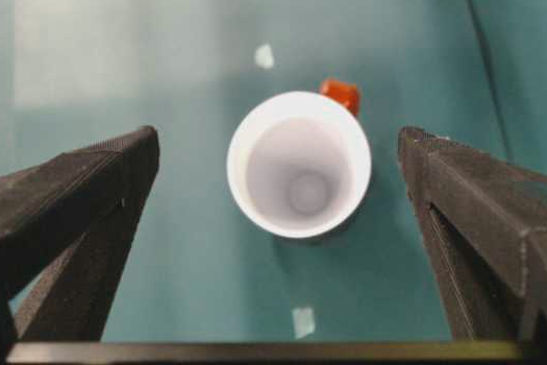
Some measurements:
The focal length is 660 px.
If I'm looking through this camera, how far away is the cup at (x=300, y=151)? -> approx. 408 millimeters
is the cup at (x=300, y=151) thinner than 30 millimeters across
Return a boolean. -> false
